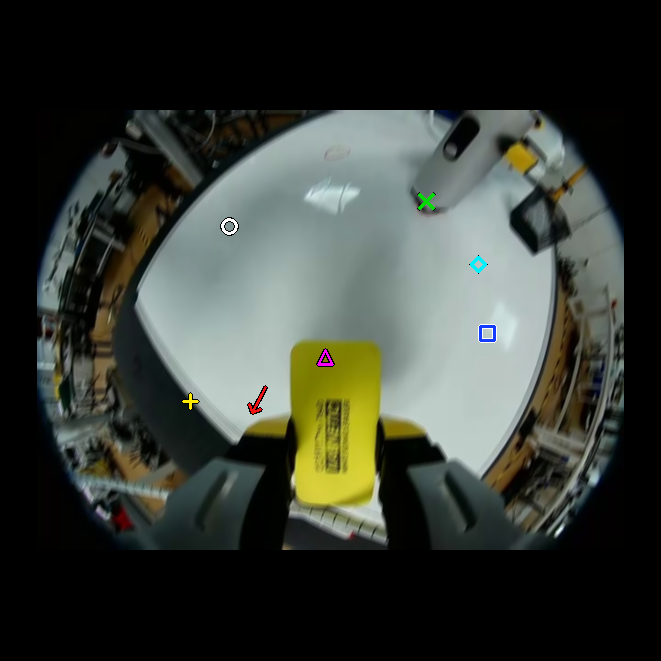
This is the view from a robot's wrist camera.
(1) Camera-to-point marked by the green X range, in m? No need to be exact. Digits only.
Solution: 0.17
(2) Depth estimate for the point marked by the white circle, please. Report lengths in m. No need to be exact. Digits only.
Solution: 0.19
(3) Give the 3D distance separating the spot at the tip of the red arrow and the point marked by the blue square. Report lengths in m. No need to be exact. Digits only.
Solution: 0.26
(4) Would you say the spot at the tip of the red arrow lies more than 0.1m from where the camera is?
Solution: yes
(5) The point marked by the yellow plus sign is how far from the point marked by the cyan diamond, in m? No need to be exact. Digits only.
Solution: 0.38
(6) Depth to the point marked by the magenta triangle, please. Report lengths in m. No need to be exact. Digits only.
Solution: 0.09
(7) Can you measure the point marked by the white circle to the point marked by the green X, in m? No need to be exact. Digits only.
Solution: 0.24
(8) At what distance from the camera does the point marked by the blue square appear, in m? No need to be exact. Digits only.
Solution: 0.17
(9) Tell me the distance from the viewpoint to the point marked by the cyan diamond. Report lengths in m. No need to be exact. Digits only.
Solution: 0.17
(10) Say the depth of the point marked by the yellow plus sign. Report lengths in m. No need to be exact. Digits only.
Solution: 0.17
